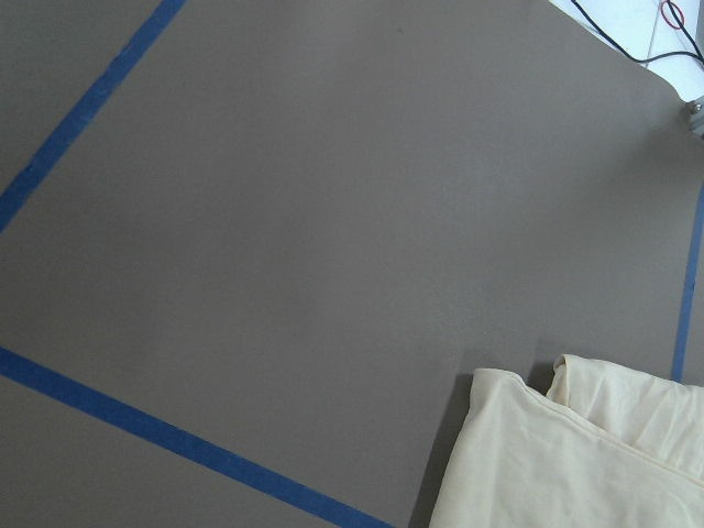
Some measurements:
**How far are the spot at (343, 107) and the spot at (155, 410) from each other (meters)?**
0.196 m

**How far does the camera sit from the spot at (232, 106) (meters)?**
0.280 m

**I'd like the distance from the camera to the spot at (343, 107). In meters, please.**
0.306 m

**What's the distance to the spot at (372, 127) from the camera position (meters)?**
0.309 m

